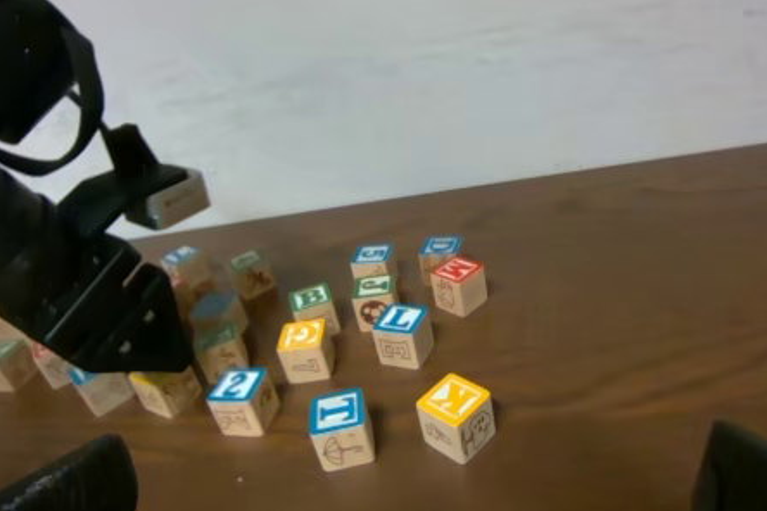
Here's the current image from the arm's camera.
Q: With respect to the gripper, is the yellow block @ column 455, row 396 located on the left or on the right?
A: Right, judging by the image.
Q: Forward gap along the approach axis between gripper tips and the yellow block @ column 455, row 396 (cm)?
A: 17.6 cm more.
